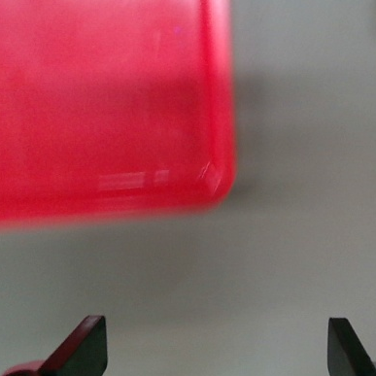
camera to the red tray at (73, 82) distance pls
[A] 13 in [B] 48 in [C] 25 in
A
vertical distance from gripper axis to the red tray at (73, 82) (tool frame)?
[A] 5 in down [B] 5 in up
B
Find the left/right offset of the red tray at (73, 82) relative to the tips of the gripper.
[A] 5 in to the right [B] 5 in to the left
B
